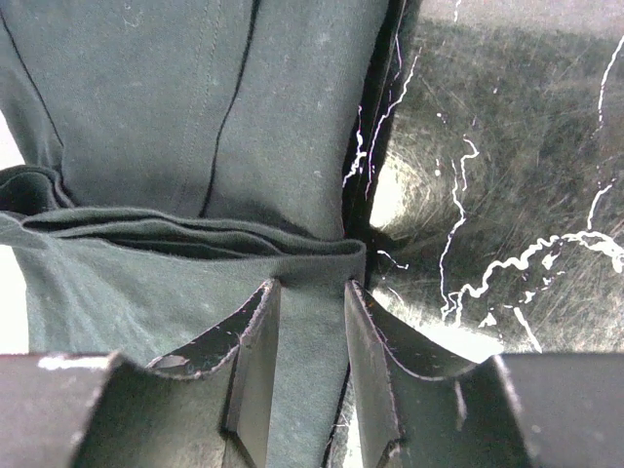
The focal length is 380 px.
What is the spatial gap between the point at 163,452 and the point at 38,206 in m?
0.243

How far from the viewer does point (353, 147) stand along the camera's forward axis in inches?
5.76

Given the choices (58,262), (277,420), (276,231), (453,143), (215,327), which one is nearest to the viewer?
(215,327)

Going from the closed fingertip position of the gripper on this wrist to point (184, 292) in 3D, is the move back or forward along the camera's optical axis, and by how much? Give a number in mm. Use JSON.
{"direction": "forward", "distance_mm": 46}

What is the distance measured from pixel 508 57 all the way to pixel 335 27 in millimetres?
55

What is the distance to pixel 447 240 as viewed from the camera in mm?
137

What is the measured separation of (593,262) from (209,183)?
152mm

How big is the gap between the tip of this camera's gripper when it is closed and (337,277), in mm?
12

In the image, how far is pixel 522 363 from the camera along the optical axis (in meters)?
0.033

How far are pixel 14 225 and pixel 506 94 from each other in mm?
254

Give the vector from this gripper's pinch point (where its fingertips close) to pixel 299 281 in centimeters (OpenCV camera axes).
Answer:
(-0.5, -0.1, 1.1)

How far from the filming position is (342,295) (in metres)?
0.158

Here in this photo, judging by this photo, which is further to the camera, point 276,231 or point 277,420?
point 277,420

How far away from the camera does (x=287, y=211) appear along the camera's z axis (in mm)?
155

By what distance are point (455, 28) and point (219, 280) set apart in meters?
0.139

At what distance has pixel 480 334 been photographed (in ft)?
0.457

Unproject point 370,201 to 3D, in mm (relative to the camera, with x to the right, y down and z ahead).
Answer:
(21, -14, 148)

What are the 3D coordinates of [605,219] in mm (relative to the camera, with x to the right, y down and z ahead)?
(86, -5, 111)

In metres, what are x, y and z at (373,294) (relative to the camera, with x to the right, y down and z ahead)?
(0.024, 0.023, 0.158)

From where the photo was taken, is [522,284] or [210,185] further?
[210,185]

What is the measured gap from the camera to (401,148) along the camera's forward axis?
137mm

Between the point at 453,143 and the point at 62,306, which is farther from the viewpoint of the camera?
the point at 62,306

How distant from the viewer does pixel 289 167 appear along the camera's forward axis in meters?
0.148

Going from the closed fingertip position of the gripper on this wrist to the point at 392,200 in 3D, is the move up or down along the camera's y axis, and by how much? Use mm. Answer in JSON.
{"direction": "up", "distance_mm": 34}

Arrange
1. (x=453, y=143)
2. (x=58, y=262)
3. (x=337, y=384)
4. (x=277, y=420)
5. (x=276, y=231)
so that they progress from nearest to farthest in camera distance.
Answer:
(x=453, y=143), (x=276, y=231), (x=337, y=384), (x=277, y=420), (x=58, y=262)

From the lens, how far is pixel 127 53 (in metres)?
0.181
